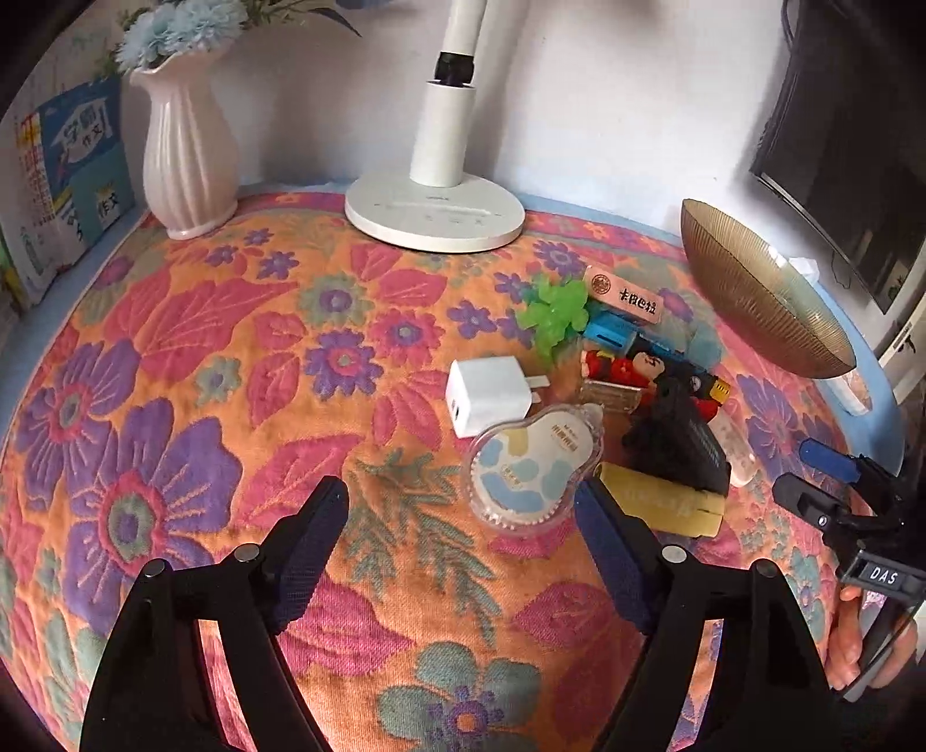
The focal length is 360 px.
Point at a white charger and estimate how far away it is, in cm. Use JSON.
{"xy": [487, 402], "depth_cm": 13.9}
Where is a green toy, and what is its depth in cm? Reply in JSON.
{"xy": [553, 313], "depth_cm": 18.6}
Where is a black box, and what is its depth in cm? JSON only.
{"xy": [678, 440], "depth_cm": 13.4}
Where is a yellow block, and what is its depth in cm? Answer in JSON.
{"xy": [660, 501], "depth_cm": 13.5}
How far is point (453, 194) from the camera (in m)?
0.284
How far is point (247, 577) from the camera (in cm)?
6.0
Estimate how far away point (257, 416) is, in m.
0.142
